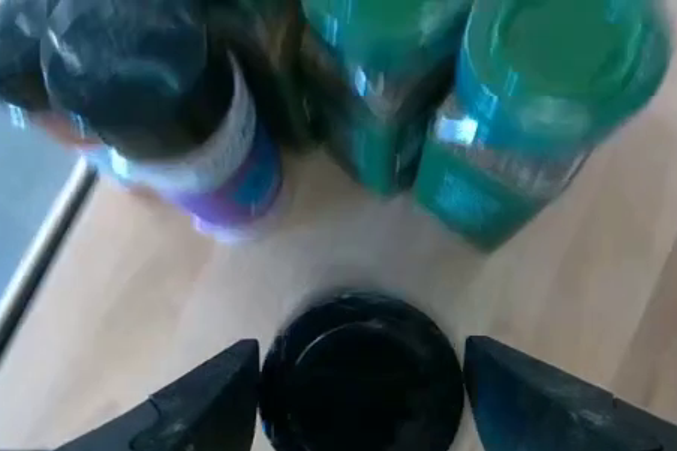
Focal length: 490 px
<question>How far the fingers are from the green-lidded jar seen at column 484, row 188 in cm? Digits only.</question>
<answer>6.8</answer>
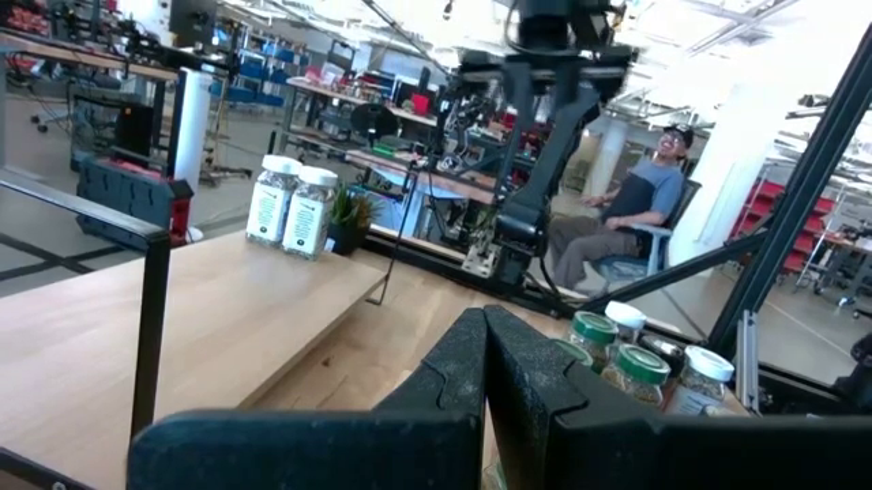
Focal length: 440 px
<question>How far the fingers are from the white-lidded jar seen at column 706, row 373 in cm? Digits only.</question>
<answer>40.4</answer>
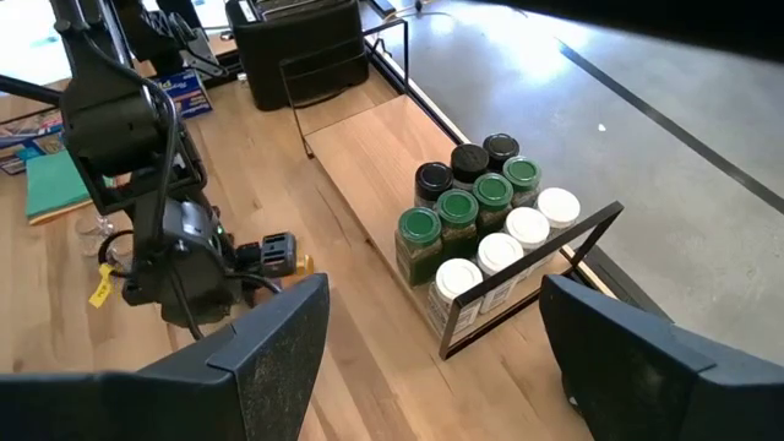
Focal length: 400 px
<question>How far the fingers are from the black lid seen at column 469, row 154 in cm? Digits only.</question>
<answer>37.1</answer>
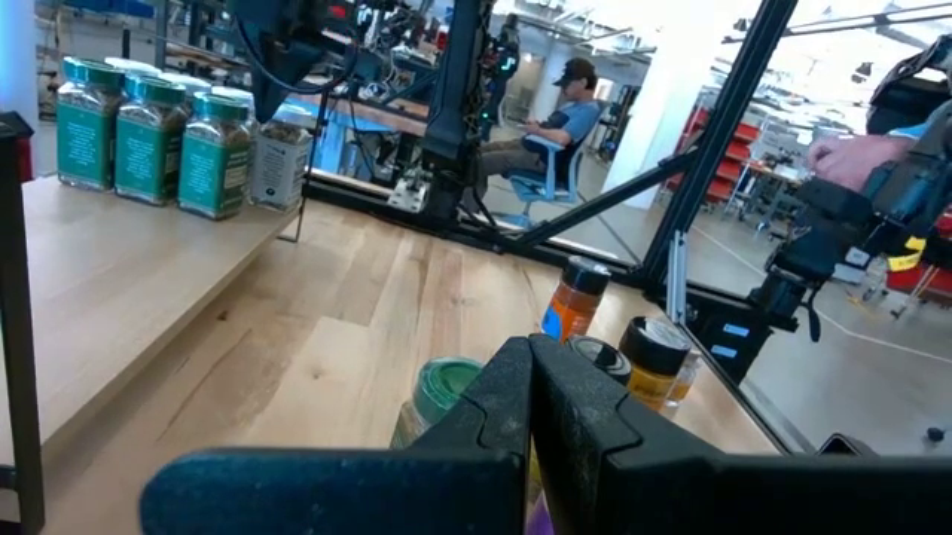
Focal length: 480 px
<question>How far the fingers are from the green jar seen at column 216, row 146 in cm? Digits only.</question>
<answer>40.9</answer>
